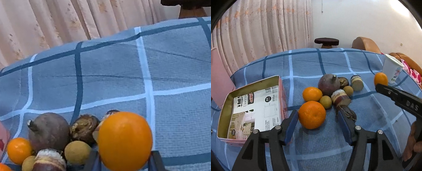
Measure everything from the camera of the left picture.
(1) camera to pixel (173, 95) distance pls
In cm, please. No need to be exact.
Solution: 23
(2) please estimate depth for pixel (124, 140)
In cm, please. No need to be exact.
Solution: 10
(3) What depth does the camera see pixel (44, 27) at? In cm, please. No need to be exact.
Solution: 126
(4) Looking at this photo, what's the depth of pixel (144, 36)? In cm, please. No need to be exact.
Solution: 28
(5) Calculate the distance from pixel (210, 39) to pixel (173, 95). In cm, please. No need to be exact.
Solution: 10
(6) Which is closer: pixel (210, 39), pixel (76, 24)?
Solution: pixel (210, 39)
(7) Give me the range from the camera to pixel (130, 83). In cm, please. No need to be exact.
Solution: 27
